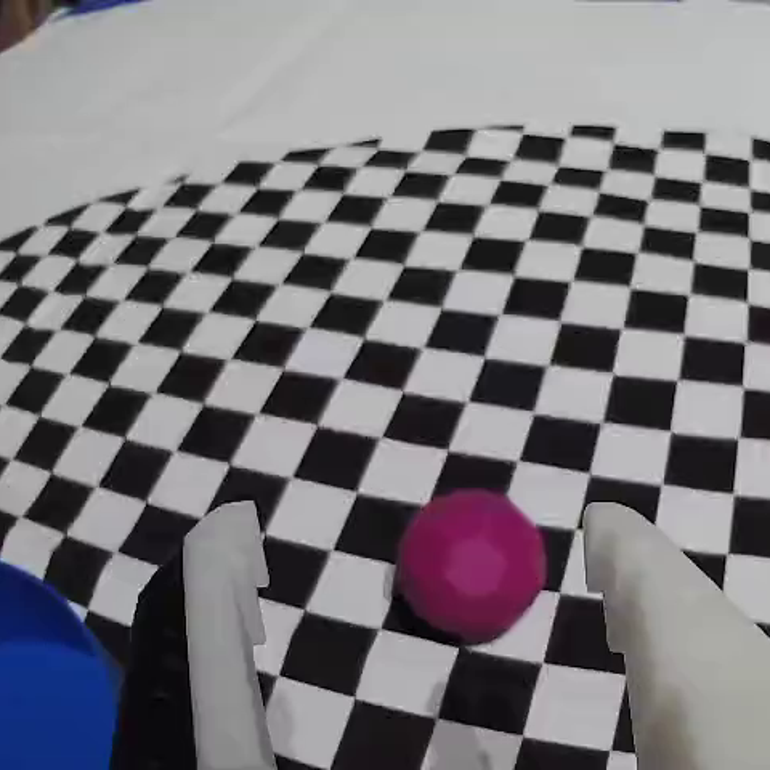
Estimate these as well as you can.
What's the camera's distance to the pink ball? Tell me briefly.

Looks like 18.4 centimeters.

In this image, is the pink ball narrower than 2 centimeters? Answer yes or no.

no

